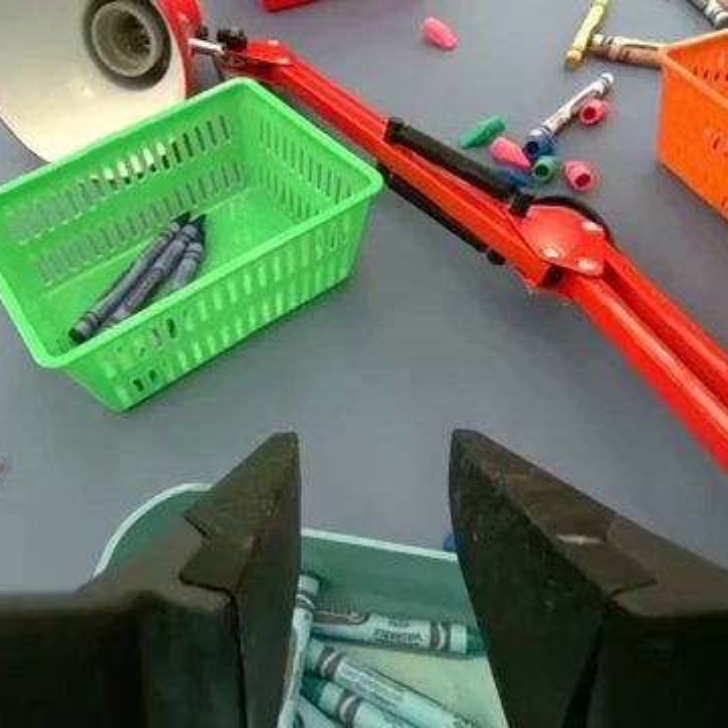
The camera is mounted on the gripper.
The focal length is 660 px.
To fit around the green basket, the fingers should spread 6.0 inches.
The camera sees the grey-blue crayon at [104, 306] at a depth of 12.0 inches.
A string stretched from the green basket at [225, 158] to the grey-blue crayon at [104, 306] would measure 4.0 inches.
